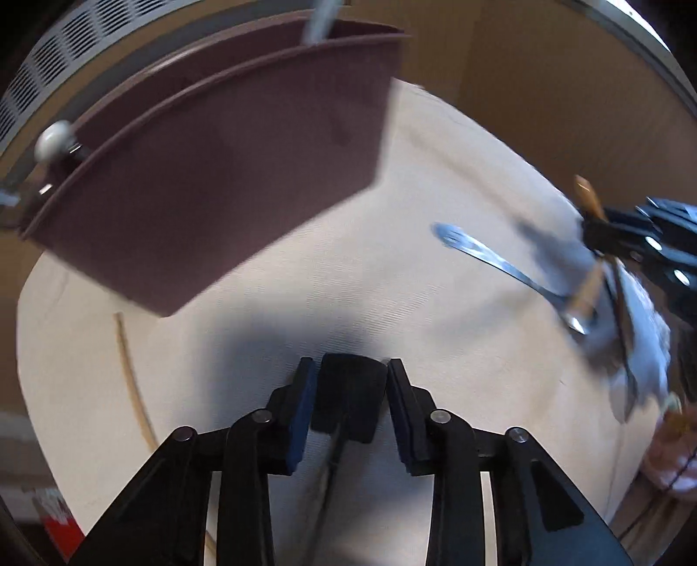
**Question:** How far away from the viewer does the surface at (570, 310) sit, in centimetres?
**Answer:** Depth: 13.0 centimetres.

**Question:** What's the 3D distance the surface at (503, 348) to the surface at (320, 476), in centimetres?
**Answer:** ~11.5 centimetres

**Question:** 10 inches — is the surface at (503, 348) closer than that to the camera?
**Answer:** yes

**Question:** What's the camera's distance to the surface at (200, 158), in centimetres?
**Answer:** Around 7.2 centimetres.

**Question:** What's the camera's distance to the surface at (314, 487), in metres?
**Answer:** 0.102 metres, roughly.

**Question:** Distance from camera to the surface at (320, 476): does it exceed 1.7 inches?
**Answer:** yes

